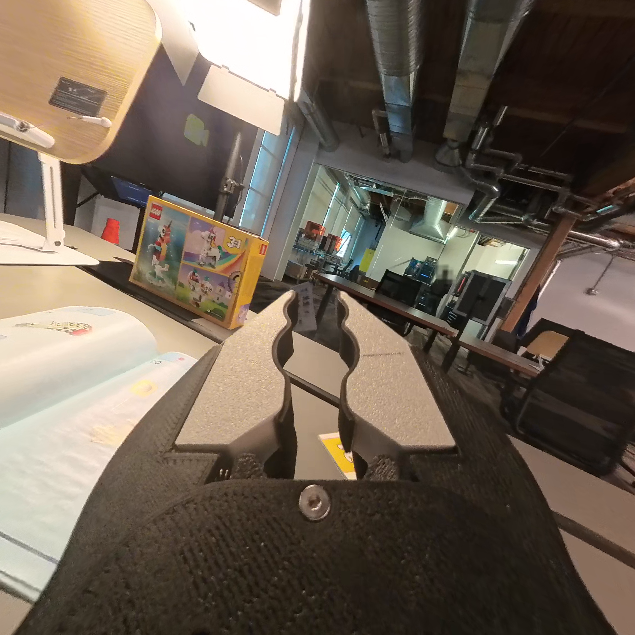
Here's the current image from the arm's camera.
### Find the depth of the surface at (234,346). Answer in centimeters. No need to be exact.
10 cm, roughly.

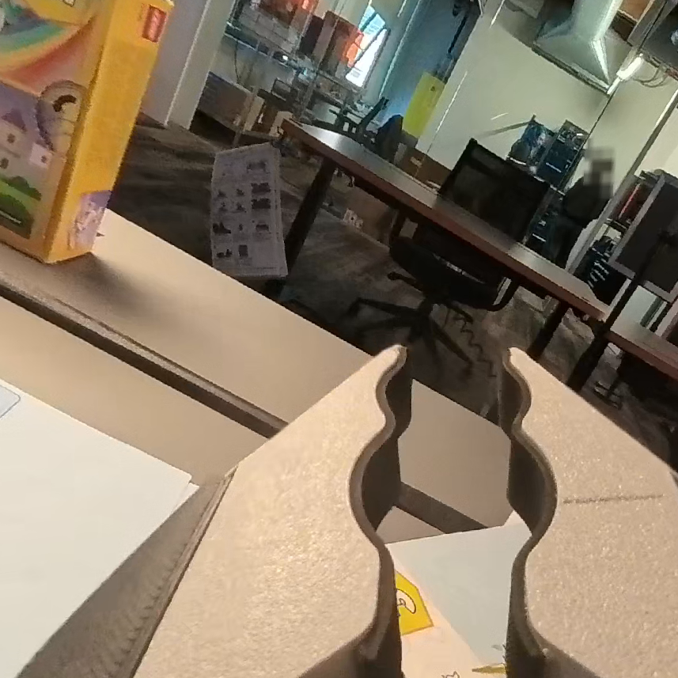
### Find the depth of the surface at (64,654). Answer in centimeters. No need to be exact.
7 cm, roughly.

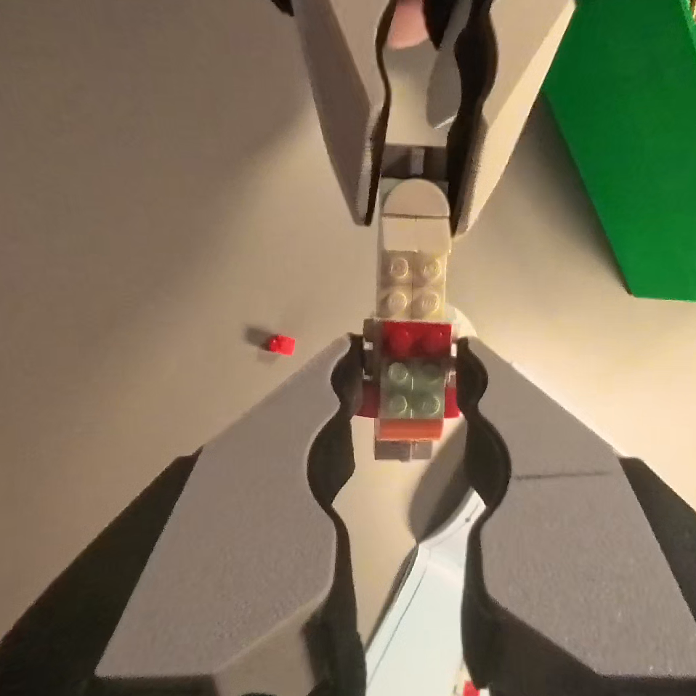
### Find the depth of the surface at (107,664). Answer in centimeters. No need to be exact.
7 cm, roughly.

